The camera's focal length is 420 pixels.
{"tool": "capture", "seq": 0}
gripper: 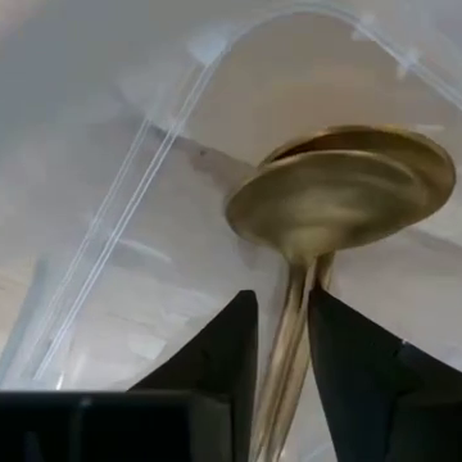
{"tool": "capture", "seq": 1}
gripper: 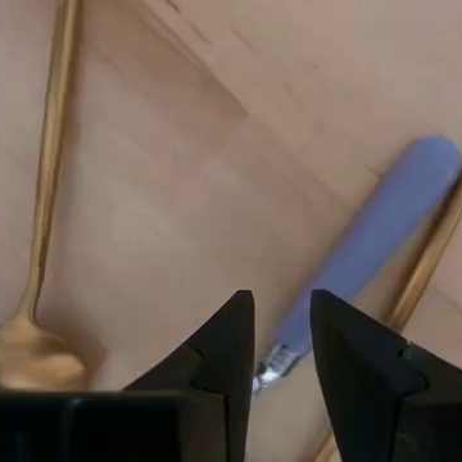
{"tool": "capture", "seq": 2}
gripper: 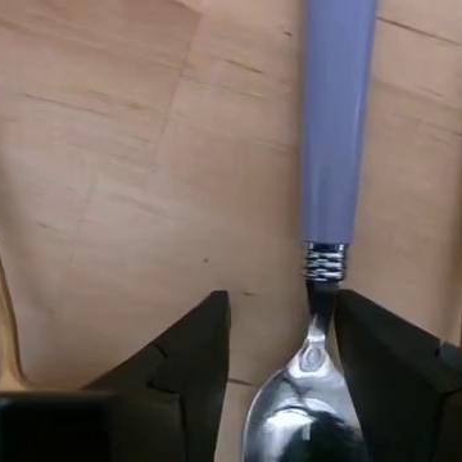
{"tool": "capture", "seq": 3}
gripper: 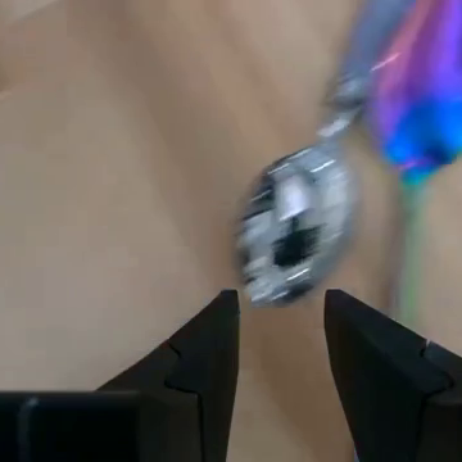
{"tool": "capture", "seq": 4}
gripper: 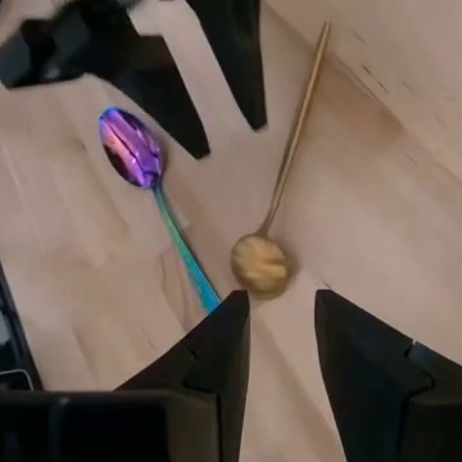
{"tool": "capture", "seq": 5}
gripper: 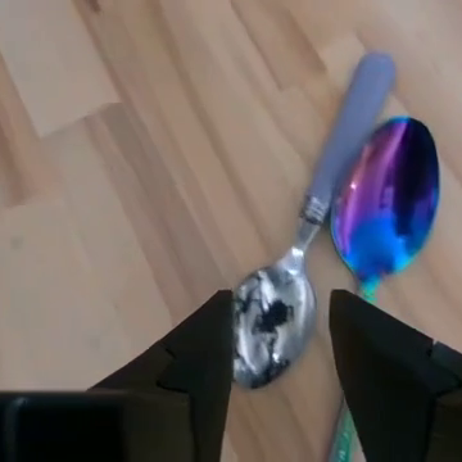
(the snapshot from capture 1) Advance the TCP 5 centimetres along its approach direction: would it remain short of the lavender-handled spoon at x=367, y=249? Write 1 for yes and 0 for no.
0
